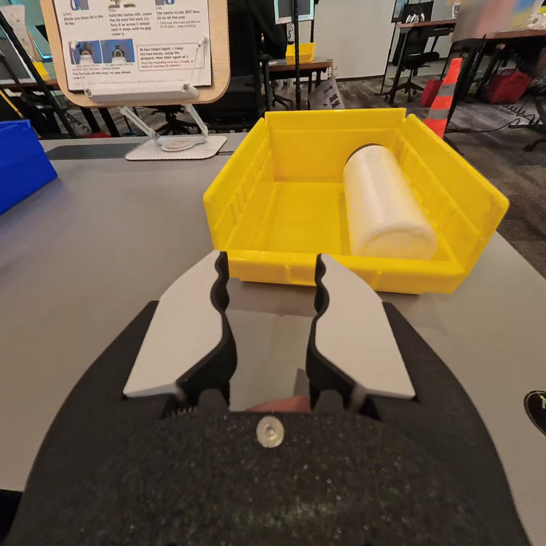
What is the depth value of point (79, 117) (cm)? Somewhere near 314.7 cm.
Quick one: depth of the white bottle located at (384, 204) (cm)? About 21.5 cm from the camera.
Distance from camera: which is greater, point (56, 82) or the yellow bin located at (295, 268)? I think point (56, 82).
